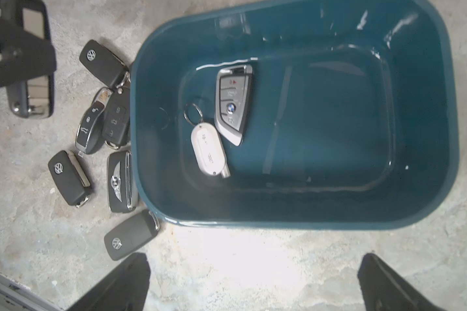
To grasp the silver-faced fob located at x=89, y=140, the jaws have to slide left.
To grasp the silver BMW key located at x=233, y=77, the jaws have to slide left.
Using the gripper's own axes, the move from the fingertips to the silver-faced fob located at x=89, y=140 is 202 mm left, 40 mm down and 173 mm forward.
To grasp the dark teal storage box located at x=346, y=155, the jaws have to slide right.
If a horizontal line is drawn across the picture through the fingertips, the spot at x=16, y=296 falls below it.
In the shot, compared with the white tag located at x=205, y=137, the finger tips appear lower.
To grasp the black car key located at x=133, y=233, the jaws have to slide left.
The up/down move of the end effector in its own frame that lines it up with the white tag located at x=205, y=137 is 21 mm down.
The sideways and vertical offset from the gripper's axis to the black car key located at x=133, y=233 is 138 mm left and 120 mm down.
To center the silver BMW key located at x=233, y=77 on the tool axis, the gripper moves 23 mm left and 34 mm up.
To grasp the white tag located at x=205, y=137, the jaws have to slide left.
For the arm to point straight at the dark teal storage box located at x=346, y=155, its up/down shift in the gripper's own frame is 28 mm down.
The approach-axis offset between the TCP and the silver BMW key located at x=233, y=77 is 169 mm.
